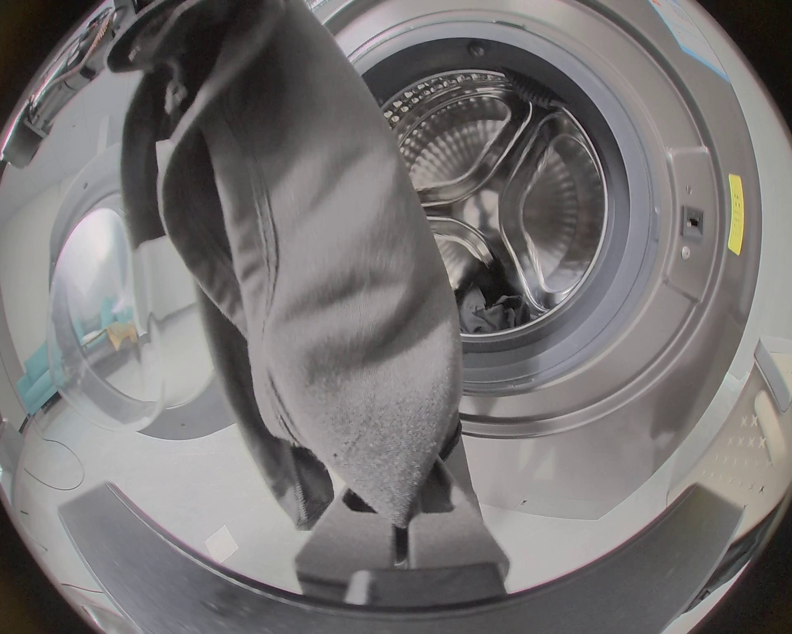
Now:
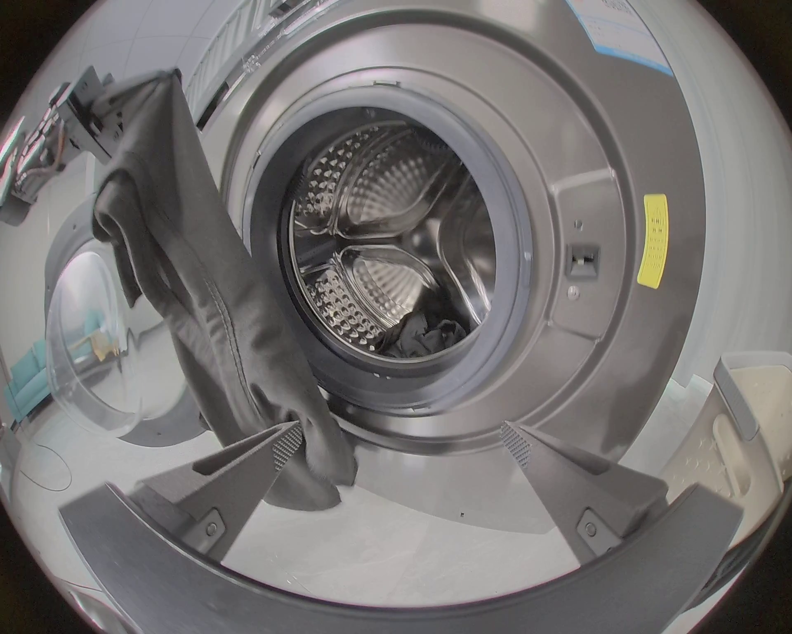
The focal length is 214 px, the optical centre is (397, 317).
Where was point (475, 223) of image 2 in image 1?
[534, 194]
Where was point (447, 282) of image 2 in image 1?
[501, 257]
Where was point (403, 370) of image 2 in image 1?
[482, 344]
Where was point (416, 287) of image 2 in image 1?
[461, 263]
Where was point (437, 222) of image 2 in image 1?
[494, 193]
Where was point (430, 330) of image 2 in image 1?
[492, 306]
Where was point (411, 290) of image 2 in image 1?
[457, 266]
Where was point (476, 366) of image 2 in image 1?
[595, 328]
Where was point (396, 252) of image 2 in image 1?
[447, 222]
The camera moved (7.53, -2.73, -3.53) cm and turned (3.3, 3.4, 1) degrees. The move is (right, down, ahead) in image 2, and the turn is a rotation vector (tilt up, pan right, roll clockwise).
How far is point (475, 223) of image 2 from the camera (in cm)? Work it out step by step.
Same point in image 1: (534, 194)
Lens distortion: too large to triangulate
Depth by eye ≈ 37.7 cm
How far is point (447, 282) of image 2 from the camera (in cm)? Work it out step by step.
Same point in image 1: (501, 257)
Lens distortion: too large to triangulate
Depth by eye ≈ 44.3 cm
